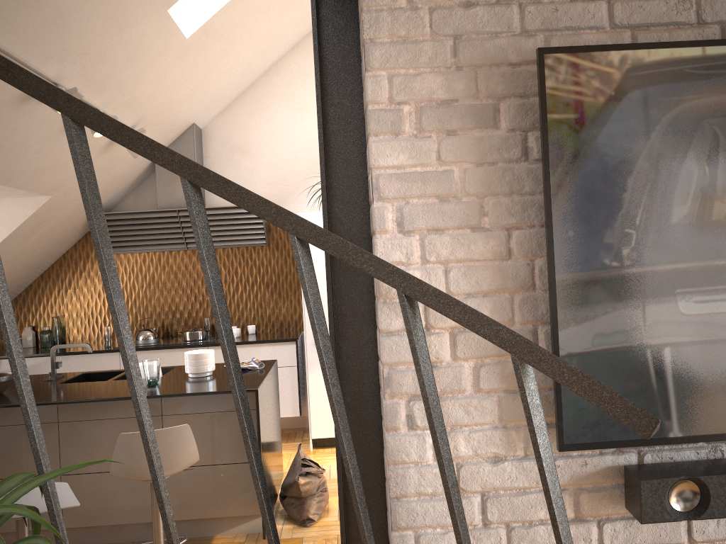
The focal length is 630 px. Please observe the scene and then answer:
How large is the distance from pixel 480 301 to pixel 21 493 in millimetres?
933

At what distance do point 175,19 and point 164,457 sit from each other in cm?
296

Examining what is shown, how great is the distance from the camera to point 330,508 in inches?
158

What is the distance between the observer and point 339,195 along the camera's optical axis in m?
1.53

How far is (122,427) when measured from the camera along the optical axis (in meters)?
3.68

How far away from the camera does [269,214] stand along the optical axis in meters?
1.30

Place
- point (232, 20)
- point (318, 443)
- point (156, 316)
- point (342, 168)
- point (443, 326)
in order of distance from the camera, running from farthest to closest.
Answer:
point (156, 316) → point (318, 443) → point (232, 20) → point (342, 168) → point (443, 326)

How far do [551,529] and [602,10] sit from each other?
1.15 meters

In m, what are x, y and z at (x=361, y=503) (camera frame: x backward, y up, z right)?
(-1.30, -0.53, 0.00)

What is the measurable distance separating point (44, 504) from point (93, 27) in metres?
2.42

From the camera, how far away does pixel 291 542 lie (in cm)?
355

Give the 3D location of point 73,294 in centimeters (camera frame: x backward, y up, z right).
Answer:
(-599, -47, -276)

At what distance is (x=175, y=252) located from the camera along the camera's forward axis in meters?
6.03

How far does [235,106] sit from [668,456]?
5395 millimetres

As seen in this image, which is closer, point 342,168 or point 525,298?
point 525,298

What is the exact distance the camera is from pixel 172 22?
158 inches

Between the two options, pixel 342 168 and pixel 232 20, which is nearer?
pixel 342 168

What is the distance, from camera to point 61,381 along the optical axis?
397 cm

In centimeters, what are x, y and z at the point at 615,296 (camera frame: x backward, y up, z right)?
(-130, -11, 52)

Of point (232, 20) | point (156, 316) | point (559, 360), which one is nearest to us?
point (559, 360)

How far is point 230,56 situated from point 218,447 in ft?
10.2

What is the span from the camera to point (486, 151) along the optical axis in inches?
54.3
